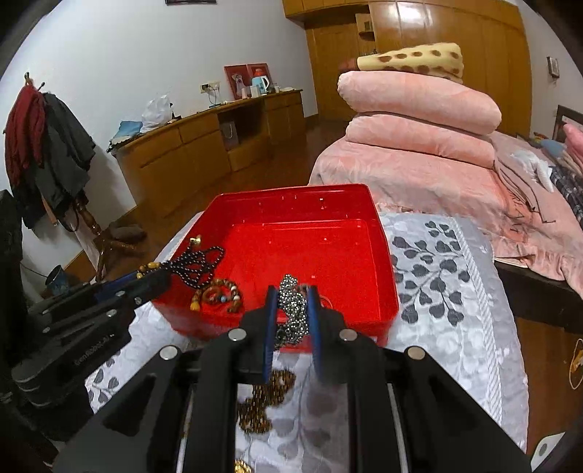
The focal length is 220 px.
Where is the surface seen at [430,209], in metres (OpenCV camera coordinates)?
(0.425, -0.091, 0.594)

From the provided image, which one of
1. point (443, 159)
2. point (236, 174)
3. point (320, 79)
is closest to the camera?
point (443, 159)

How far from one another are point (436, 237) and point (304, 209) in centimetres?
21.9

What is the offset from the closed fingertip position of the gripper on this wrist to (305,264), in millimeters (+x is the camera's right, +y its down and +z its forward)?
(16, -2, 177)

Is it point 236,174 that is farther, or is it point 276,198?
point 236,174

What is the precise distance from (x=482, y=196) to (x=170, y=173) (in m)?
1.72

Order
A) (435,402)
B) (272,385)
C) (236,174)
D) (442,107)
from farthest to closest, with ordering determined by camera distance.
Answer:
1. (236,174)
2. (442,107)
3. (272,385)
4. (435,402)

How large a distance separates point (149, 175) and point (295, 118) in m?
1.84

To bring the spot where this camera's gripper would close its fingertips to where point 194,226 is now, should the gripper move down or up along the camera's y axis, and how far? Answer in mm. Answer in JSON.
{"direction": "up", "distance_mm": 55}

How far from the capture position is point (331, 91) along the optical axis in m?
3.17

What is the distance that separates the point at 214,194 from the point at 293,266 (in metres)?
1.52

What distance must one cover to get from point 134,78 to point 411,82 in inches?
77.54

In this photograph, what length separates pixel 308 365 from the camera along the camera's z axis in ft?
0.64

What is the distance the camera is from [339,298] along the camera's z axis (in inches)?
9.97

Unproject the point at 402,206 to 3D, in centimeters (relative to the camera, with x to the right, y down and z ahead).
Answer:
(34.7, -10.3, 64.6)

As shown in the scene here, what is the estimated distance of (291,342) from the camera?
113 millimetres

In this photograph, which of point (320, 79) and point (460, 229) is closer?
point (460, 229)

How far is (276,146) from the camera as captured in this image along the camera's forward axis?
227.6 cm

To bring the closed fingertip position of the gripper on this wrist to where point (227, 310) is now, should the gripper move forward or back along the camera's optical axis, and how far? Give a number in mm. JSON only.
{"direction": "forward", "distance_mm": 125}

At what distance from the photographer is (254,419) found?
0.15 m

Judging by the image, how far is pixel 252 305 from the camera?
264 millimetres

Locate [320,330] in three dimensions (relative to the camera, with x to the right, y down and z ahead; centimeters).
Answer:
(1.1, 3.6, 8.2)

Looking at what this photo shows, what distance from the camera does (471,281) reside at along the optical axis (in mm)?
223

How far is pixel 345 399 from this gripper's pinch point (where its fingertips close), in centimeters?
12.2

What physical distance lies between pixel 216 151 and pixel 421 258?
1.75 meters

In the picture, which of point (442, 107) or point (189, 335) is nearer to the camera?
point (189, 335)

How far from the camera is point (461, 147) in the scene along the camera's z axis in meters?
0.59
